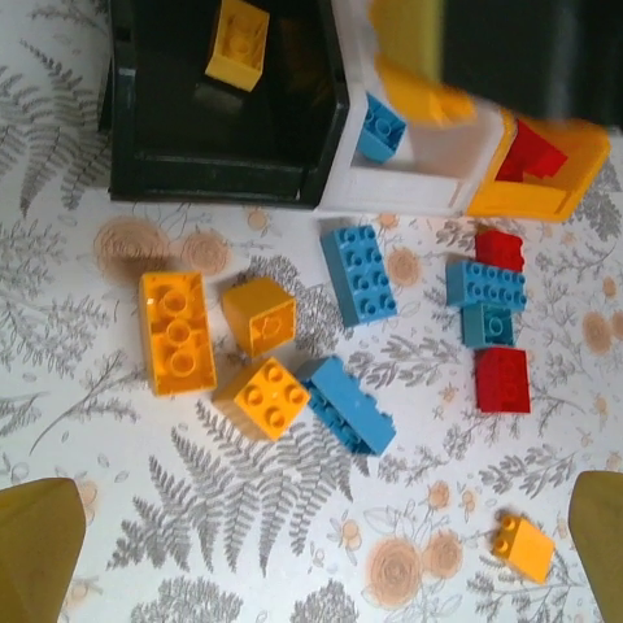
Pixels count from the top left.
Reading the photo left to right like a line of English text, do you come to the white bin at (415,195) after or before the photo's centre?

after

Would a gripper starting at the left edge of the image have more or less risk of hitting the white bin at (415,195) than one at the right edge?

less

